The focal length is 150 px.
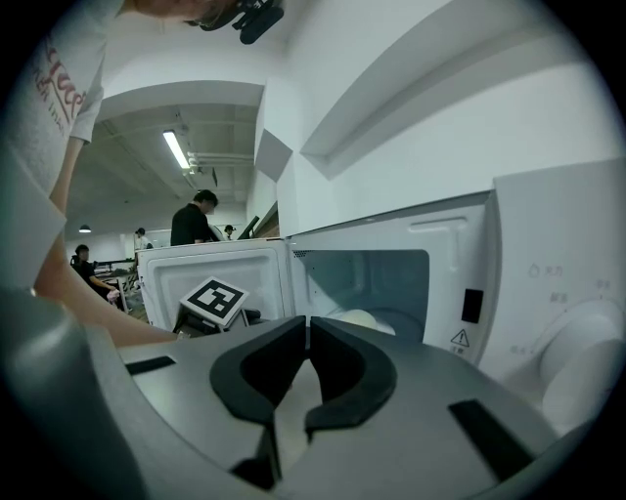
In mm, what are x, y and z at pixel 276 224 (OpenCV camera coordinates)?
(-515, -326, 2074)

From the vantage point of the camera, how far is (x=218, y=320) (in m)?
0.134

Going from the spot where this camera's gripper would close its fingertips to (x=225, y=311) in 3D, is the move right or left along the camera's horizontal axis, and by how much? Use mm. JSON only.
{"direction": "left", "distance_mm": 93}

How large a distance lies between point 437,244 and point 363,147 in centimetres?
61.9

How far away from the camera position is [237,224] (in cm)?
477.6

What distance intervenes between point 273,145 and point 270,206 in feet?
3.098

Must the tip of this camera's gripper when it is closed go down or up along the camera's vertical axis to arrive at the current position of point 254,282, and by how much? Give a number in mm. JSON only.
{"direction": "down", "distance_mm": 30}

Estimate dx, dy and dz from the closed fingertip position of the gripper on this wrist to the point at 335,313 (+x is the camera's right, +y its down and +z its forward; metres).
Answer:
(0.066, 0.116, 0.242)

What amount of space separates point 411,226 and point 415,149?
44.5cm

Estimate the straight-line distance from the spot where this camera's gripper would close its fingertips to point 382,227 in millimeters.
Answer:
100

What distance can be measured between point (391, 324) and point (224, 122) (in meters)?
3.300

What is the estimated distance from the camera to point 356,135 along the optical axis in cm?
54.8

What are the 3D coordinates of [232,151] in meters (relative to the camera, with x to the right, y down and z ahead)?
(-1.778, -2.119, 2.728)

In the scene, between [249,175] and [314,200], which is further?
[249,175]

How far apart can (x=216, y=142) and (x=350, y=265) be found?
3.660 metres

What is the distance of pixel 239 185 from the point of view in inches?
165.73

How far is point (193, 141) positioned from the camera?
212.8cm

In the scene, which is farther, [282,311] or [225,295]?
[282,311]

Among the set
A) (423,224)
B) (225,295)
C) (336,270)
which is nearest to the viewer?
(423,224)

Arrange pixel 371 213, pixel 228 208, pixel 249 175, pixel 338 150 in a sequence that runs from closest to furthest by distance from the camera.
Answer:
pixel 371 213, pixel 338 150, pixel 249 175, pixel 228 208

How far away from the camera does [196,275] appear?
271 millimetres

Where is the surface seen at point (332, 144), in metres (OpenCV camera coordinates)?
(0.100, -0.521, 0.657)

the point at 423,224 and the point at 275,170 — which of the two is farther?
the point at 275,170

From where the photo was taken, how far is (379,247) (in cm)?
13.0

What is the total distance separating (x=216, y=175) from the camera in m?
3.371

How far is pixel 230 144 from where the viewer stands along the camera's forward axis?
8.392 ft

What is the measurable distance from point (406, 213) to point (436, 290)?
6.2 cm
